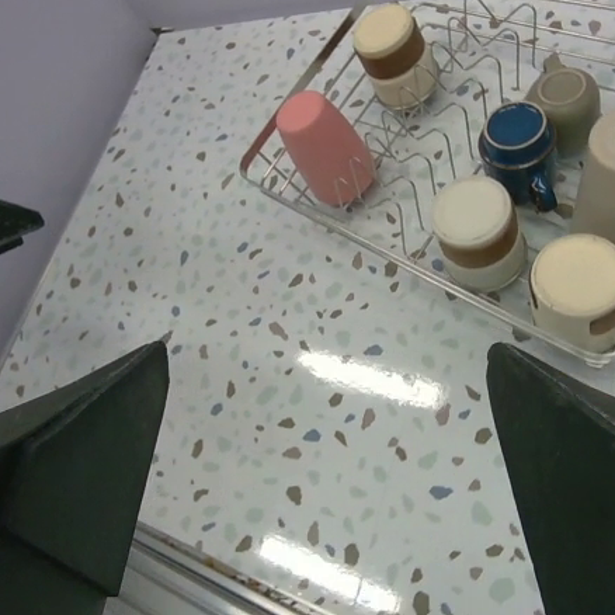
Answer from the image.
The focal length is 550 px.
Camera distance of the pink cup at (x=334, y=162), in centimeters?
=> about 54.7 centimeters
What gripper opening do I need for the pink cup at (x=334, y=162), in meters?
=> about 0.067 meters
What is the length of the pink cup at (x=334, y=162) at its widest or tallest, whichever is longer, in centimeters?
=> about 12.2 centimeters
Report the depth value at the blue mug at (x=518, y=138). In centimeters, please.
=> about 44.7 centimeters
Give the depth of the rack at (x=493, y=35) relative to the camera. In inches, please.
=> about 25.1 inches
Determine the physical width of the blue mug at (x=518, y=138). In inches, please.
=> about 2.3 inches
